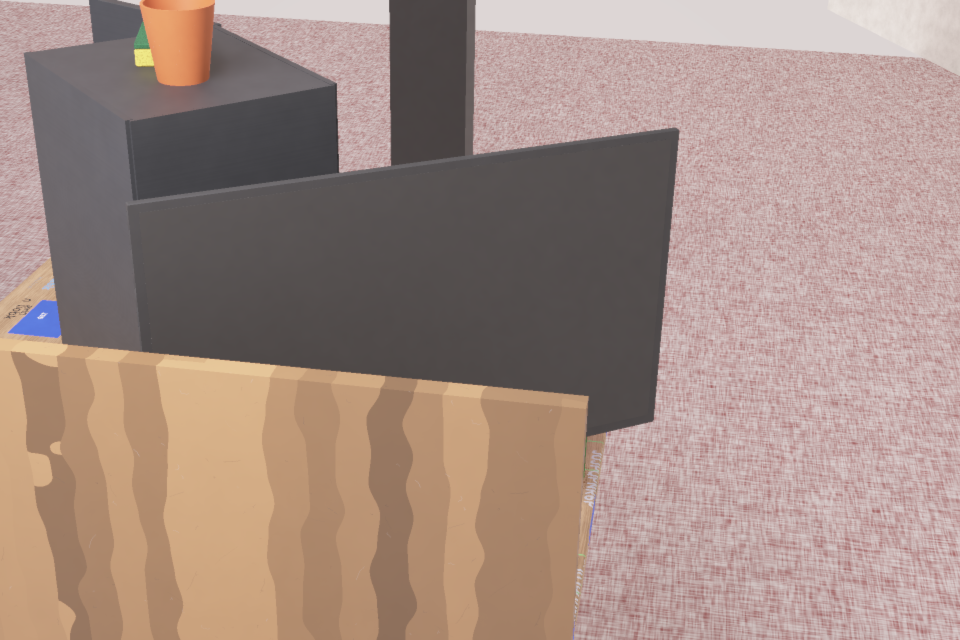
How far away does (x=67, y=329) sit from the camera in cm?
160.9

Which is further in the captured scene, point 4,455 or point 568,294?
point 568,294

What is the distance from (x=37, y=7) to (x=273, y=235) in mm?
5633

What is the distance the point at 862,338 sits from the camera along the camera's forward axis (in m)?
3.450

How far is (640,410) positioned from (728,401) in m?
1.690

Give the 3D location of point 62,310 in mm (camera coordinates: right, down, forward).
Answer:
(-495, -11, 1606)

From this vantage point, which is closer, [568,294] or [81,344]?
[568,294]

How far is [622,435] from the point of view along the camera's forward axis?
9.848 ft

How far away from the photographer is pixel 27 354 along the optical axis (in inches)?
43.20

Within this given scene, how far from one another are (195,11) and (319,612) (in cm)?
60.6

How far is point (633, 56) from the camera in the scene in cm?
579.3

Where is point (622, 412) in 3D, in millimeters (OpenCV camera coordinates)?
(158, 102, 1497)

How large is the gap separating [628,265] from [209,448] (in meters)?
0.512

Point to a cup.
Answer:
(179,39)

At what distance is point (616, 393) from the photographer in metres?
1.482

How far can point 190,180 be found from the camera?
134.1cm

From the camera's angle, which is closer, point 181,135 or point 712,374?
point 181,135

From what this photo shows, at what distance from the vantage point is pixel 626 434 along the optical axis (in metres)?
3.006
